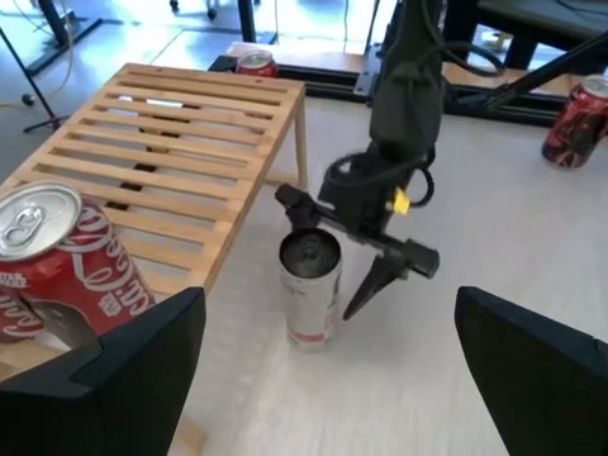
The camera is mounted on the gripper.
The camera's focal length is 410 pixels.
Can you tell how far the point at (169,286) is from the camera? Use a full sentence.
Measured from the camera, the point at (169,286) is 320 mm away.
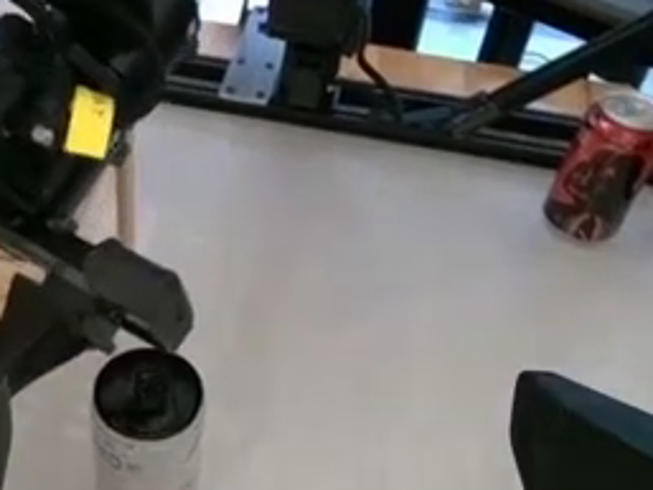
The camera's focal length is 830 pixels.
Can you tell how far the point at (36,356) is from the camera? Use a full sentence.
Measured from the camera, the point at (36,356) is 287 mm away.
